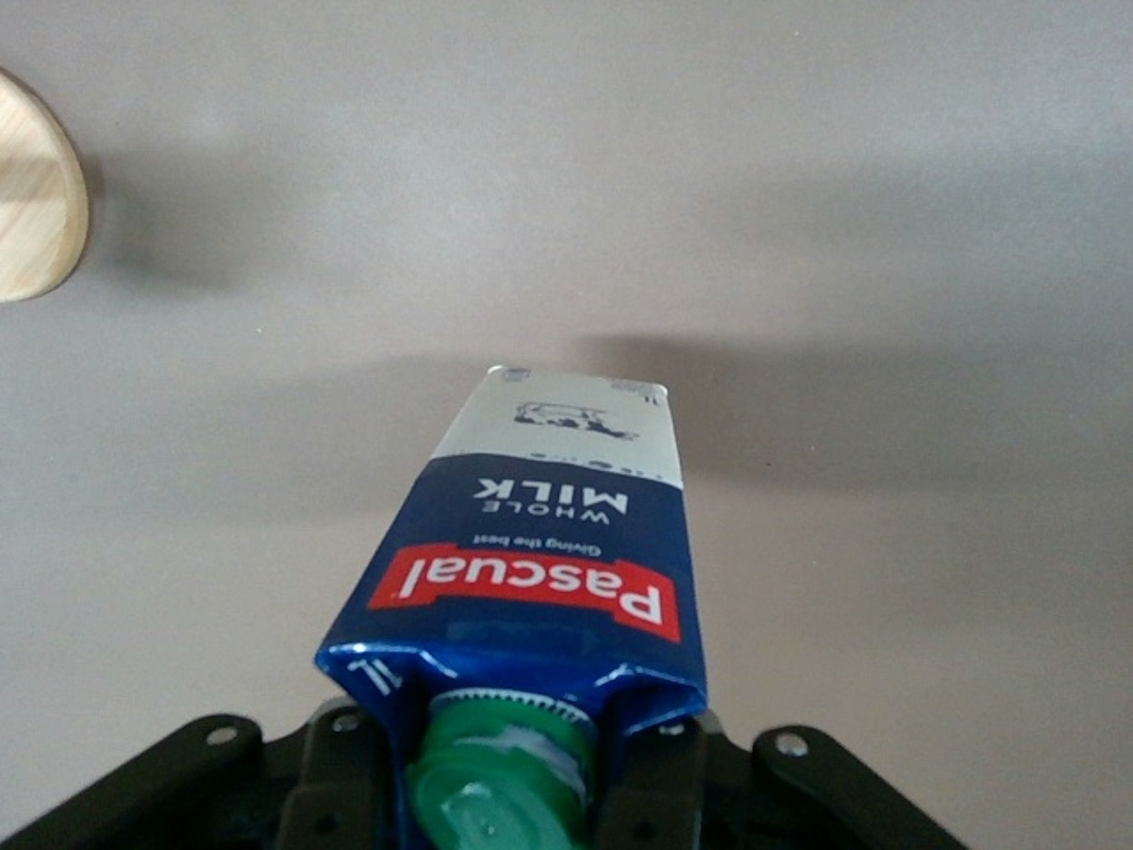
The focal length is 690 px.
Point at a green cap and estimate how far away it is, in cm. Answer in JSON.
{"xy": [494, 780], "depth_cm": 10.4}
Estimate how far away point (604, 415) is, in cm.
21.1
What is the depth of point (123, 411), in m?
0.429
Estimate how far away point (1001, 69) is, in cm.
32.0
